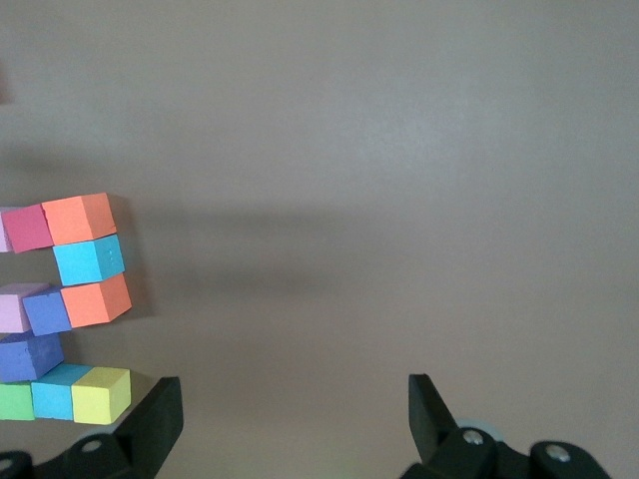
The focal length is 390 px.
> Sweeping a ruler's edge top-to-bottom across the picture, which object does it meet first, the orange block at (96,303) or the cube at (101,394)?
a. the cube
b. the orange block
b
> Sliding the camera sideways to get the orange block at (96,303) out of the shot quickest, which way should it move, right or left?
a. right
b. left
a
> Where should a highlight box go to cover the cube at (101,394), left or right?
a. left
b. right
a
